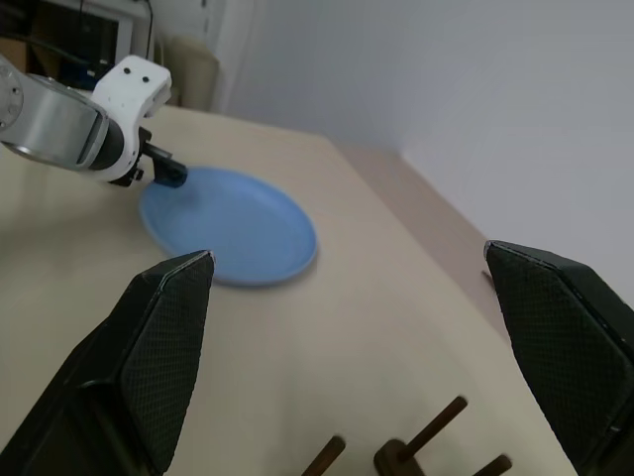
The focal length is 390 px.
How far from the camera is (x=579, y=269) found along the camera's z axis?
0.075 m

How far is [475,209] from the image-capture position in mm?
699

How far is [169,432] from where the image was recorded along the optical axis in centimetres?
7.2

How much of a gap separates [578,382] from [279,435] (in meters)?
0.246

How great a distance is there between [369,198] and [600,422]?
23.47 inches

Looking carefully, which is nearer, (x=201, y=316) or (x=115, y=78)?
(x=201, y=316)

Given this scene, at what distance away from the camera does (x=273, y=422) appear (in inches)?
11.04

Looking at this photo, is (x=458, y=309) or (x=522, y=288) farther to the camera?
(x=458, y=309)

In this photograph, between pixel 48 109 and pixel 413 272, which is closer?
pixel 48 109

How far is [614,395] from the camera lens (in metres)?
0.060

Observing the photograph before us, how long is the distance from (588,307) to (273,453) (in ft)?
0.816

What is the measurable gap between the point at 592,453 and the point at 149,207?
1.332ft

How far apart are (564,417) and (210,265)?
0.081m

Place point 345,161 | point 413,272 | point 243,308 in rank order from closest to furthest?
point 243,308
point 413,272
point 345,161

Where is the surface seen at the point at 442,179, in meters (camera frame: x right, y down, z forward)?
(0.252, -0.112, 0.756)

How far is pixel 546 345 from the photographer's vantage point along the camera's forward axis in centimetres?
7.6

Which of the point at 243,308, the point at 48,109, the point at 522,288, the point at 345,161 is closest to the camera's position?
the point at 522,288

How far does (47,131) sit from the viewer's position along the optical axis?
0.264m

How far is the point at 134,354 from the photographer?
0.199 ft

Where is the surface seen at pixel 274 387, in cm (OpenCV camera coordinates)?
(-2.9, 11.6, 30.4)

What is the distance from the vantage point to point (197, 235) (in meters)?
0.413

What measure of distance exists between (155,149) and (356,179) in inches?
15.19

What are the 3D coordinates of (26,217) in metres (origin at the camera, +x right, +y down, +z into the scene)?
(-0.258, -0.018, 0.349)
